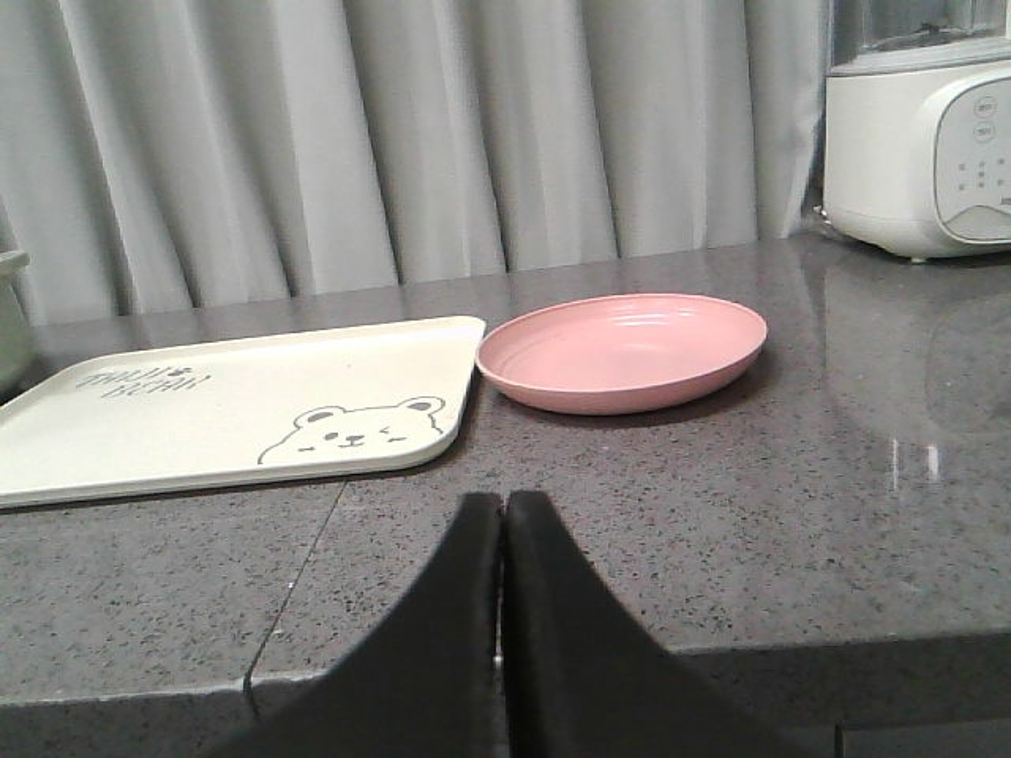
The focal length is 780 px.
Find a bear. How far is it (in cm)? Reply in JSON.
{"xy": [327, 430], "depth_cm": 51.2}
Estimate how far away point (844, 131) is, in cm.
73.3
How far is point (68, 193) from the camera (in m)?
0.91
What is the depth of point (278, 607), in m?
0.34
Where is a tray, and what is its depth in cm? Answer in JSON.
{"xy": [359, 398], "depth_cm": 55.9}
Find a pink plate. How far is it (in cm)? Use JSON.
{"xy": [620, 354], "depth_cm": 57.2}
